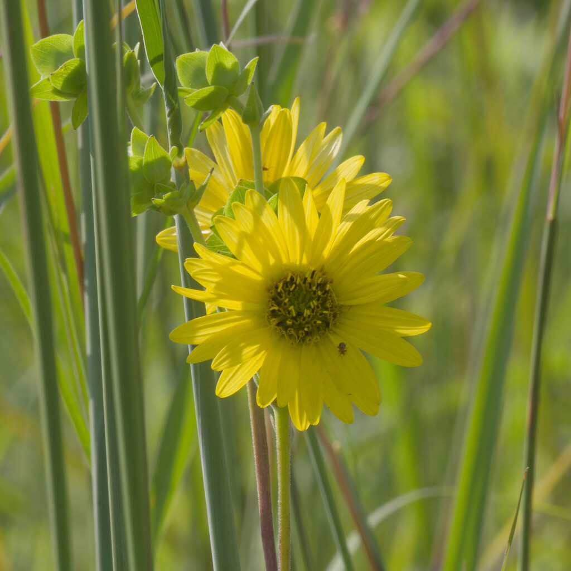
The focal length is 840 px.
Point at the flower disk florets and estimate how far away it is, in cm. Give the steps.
Location: (303, 306)
Endpoints: (290, 344), (313, 269)
Apparent size = √((313 − 290)² + (344 − 269)²) = 78 px
Actual size ≈ 2.2 cm
Distance = focal length × actual size ÷ apparent size = 840 × 2.2 ÷ 78 = 23.7 cm
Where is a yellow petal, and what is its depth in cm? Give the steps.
Location: (378, 289)
Endpoints: (337, 296), (423, 279)
Apparent size = √((423 − 337)² + (296 − 279)²) = 88 px
Actual size ≈ 2.3 cm
Distance = focal length × actual size ÷ apparent size = 840 × 2.3 ÷ 88 = 22.0 cm
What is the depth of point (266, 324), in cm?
22.6
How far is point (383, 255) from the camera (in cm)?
22.2
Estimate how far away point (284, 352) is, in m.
0.23
